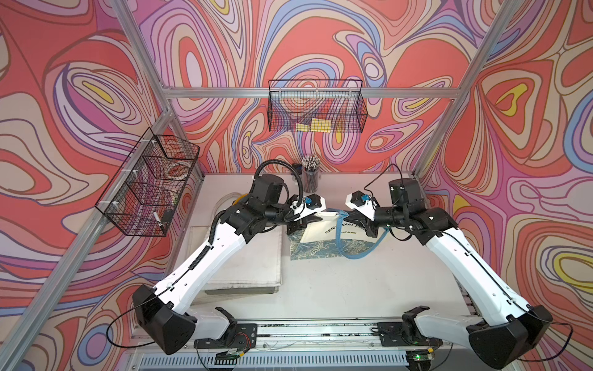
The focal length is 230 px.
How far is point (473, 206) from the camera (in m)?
0.865
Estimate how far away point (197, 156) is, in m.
0.905
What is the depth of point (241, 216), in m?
0.502
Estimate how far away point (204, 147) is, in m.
1.135
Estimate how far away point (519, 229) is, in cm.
68.3
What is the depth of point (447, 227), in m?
0.491
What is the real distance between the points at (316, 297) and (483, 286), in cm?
53.5
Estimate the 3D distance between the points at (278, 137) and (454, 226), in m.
0.827
